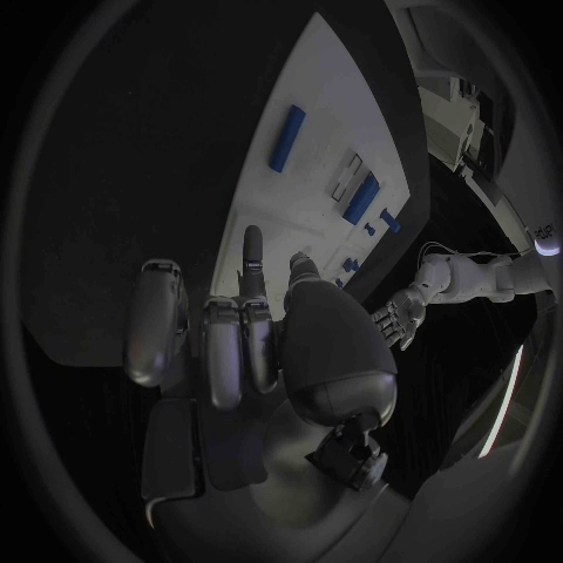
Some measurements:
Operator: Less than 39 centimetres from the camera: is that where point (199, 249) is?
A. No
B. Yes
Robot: B. Yes
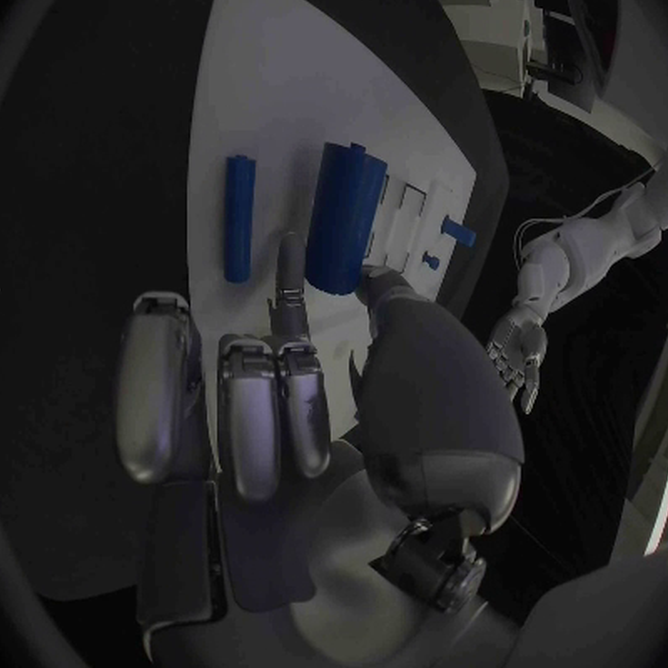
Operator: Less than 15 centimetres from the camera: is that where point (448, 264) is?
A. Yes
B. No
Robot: B. No
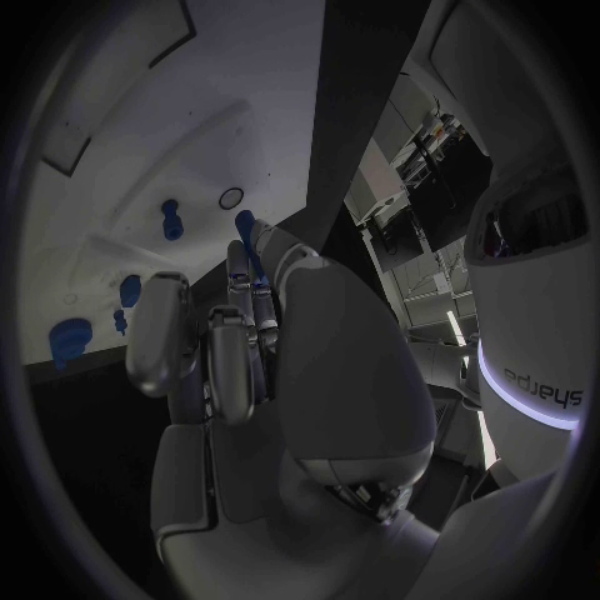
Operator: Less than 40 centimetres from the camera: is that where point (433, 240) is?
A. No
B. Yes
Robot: A. No
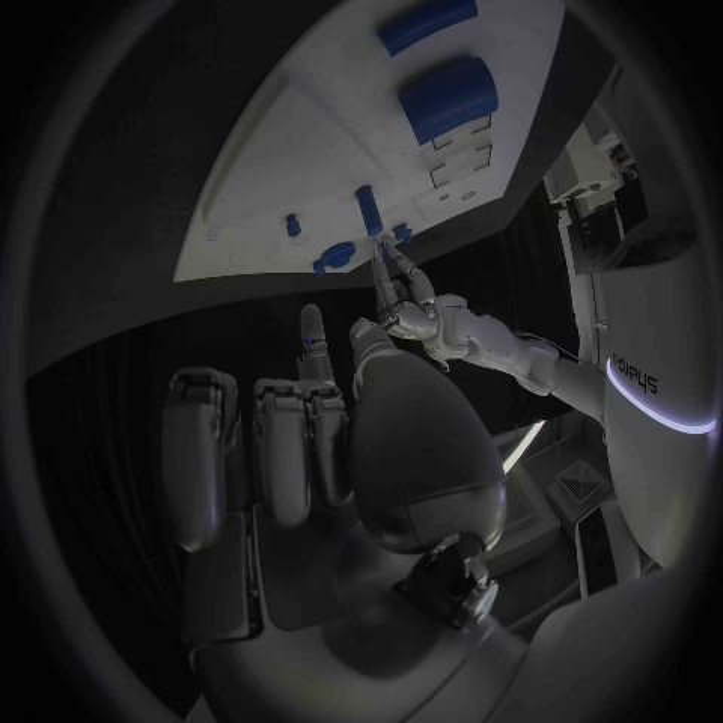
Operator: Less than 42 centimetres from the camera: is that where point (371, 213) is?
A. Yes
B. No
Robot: A. Yes
